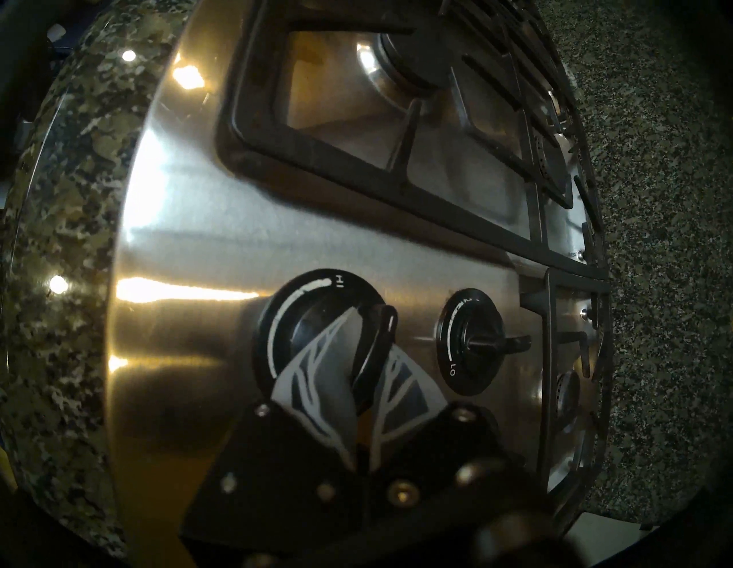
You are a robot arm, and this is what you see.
[request] Quick one: depth of the surface at 293,446? I need it in centimetres. Tell me briefly.
[reply] Depth: 6.4 cm.
[request] How far off is the surface at 529,274 from whoever took this picture? I need it in centimetres. Answer in a sentence.
[reply] It's 21.9 cm away.
[request] Compare the surface at 466,427 with the surface at 313,160: which one is closer to the camera? Tell me briefly.
[reply] Going with the surface at 466,427.
[request] For this image, determine the depth of the surface at 589,184. I need it in centimetres. Answer in a sentence.
[reply] I'd estimate 34.8 cm.
[request] What depth would a depth sensor at the camera report for the surface at 261,299? I need it in centimetres. Answer in a sentence.
[reply] I'd estimate 10.7 cm.
